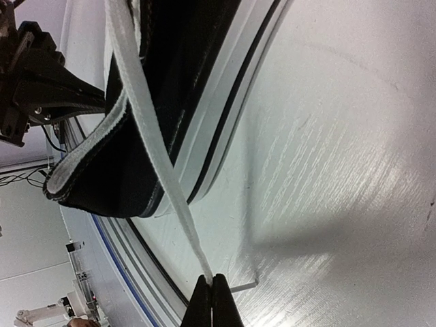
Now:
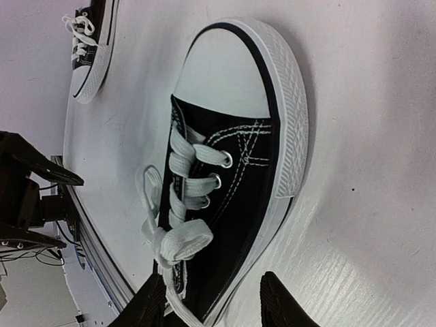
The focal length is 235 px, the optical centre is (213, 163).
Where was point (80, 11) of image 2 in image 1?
out of view
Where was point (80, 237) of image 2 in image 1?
[64, 137]
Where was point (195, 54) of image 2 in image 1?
out of view
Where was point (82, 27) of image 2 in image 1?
out of view
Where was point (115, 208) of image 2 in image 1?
[96, 68]
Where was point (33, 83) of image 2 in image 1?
out of view
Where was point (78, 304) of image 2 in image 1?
[69, 232]
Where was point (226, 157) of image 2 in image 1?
out of view
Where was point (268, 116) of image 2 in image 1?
out of view
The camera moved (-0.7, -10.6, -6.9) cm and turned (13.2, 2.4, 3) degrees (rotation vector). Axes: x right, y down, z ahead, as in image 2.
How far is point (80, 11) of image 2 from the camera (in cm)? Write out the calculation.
Match in image 1: out of view, so can't triangulate
Depth ≈ 30.2 cm
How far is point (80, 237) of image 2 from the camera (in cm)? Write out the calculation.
Match in image 1: (64, 137)
Lens distortion: too large to triangulate
Depth ≈ 43.0 cm
